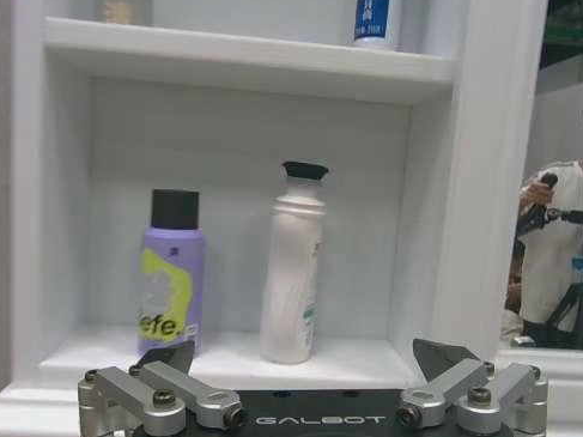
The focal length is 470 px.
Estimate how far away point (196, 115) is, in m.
0.392
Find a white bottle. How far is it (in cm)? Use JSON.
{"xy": [293, 266], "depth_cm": 33.9}
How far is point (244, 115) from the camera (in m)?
0.395
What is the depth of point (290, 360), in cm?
34.4
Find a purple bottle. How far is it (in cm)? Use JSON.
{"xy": [172, 271], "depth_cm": 32.7}
